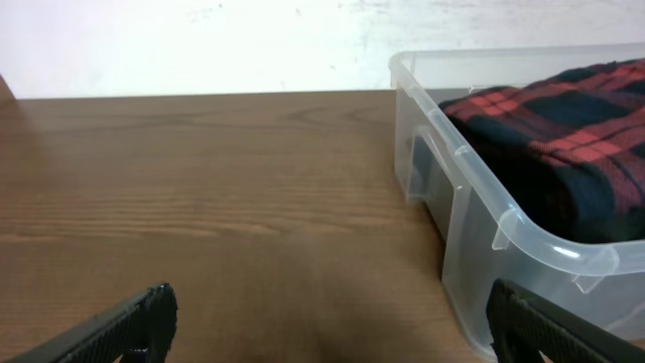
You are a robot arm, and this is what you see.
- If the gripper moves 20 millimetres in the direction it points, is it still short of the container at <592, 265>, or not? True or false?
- True.
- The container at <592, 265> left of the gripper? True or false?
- False.
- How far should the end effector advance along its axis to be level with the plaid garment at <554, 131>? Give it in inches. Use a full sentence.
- The remaining forward travel before the fingers are even with the plaid garment at <554, 131> is 5.4 inches.
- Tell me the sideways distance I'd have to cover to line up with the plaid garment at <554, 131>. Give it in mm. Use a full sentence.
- For the fingers to line up with the plaid garment at <554, 131>, the hand should shift 152 millimetres right.
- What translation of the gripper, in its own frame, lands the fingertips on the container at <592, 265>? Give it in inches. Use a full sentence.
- The fingertips will meet the container at <592, 265> after a gripper-frame move of 4.6 inches right, 0.8 inches down and 1.5 inches forward.
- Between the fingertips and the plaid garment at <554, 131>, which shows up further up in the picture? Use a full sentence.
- The plaid garment at <554, 131> is further up in the picture.
